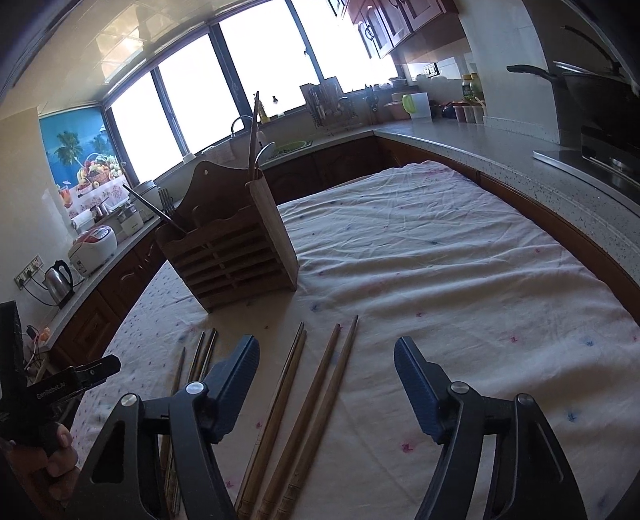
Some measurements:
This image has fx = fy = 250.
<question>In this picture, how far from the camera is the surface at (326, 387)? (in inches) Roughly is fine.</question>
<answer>7</answer>
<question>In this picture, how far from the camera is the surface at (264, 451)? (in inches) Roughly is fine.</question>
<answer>6</answer>
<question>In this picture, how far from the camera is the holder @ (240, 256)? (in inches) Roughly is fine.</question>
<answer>11</answer>
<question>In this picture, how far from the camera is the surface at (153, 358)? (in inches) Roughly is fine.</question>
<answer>11</answer>
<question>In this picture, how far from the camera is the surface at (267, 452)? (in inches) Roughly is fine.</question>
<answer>6</answer>
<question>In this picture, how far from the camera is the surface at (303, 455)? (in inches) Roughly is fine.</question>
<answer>5</answer>
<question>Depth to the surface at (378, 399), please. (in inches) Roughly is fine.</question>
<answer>6</answer>
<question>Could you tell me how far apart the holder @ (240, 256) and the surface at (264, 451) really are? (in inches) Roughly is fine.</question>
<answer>8</answer>
